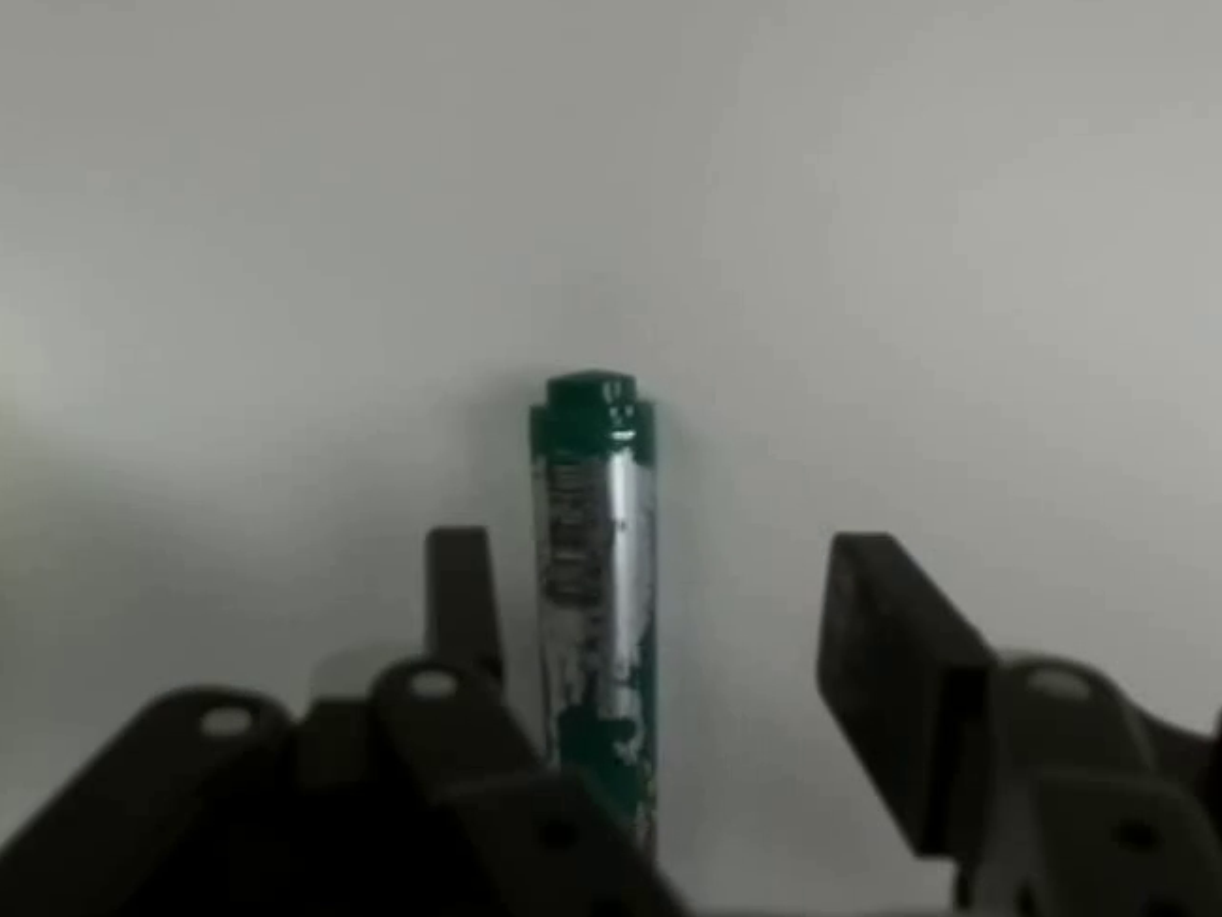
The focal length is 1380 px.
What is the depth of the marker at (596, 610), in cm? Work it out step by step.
Actual size ≈ 1.8 cm
Edge pixels: (537, 611), (655, 610)
Size in the image = sqrt((655 - 537)^2 + (611 - 610)^2) = 118 px
Depth = focal length * actual size / size in the image = 1380 * 1.8 / 118 = 21.1 cm
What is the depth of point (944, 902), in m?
0.229
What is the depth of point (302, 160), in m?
0.226
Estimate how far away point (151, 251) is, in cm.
22.9
